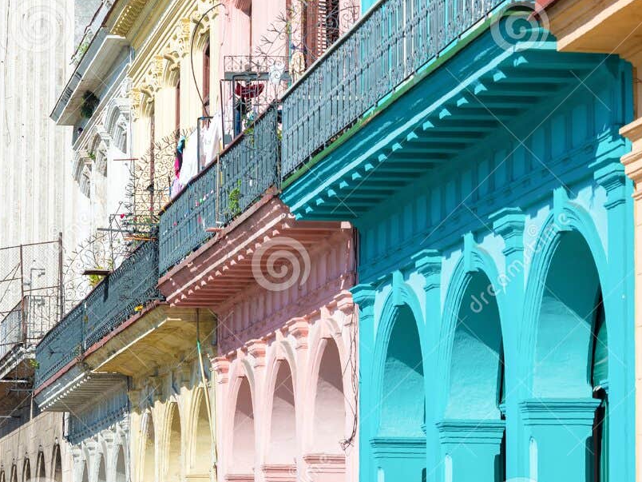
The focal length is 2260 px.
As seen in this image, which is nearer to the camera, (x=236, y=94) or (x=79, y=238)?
(x=236, y=94)

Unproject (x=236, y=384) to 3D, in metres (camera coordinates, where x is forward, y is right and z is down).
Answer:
(23.23, -0.86, 1.47)

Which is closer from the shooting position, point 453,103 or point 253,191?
point 453,103

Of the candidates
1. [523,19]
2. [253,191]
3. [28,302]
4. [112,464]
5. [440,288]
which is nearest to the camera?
[523,19]

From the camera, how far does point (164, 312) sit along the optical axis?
24.3m

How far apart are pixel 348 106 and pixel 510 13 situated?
3.91 metres

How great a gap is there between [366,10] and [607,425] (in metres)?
5.22

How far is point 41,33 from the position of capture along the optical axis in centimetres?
4220

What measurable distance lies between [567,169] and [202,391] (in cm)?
1258

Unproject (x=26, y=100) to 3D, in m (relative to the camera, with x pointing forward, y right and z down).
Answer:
(44.85, -5.82, -2.78)

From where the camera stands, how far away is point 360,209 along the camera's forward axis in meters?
17.2

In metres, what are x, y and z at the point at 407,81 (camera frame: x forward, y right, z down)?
(13.93, 0.53, -0.98)

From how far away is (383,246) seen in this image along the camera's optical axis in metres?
17.3

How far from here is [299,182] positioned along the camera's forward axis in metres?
16.9

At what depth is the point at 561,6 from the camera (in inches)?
454

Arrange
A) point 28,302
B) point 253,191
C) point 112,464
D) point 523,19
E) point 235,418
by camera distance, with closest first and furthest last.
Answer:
1. point 523,19
2. point 253,191
3. point 235,418
4. point 112,464
5. point 28,302

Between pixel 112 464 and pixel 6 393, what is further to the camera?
pixel 6 393

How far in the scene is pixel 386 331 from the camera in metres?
17.2

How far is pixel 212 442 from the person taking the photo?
24944mm

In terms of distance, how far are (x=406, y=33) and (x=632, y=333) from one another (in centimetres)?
305

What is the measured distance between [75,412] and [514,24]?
24433 mm

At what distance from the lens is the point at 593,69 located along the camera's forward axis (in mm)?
12468

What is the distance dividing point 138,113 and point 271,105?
11.9 m
